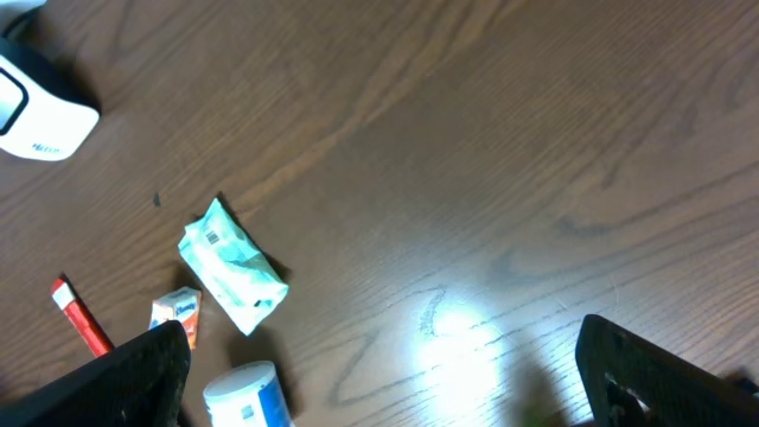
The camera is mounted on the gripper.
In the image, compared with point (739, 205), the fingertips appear lower.
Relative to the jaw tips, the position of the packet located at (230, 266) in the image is higher.
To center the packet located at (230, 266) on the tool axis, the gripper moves 15.7 cm to the left and 15.2 cm down.
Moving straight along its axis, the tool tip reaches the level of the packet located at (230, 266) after 27.6 cm.
